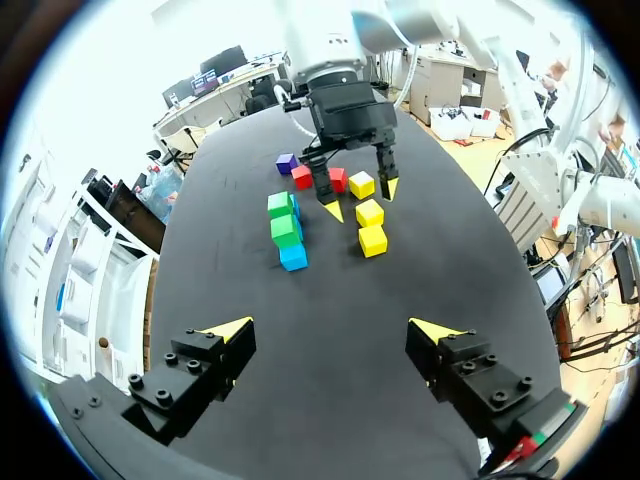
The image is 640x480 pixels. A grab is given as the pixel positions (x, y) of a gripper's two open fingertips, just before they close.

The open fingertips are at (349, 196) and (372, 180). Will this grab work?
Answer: Yes

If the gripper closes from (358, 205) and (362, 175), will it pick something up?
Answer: Yes

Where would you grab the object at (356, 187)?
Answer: [[348, 199], [374, 179]]

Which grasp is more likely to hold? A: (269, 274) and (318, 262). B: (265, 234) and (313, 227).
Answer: B

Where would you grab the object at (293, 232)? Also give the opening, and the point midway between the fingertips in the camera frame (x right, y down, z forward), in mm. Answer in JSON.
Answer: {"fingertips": [[273, 249], [309, 239]], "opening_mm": 53, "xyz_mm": [-52, 0, 285]}

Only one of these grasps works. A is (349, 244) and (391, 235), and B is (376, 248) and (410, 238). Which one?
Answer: A

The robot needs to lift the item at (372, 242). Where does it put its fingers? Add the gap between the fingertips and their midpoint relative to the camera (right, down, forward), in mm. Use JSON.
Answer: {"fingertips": [[354, 250], [390, 239]], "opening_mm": 53, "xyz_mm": [60, 0, 288]}

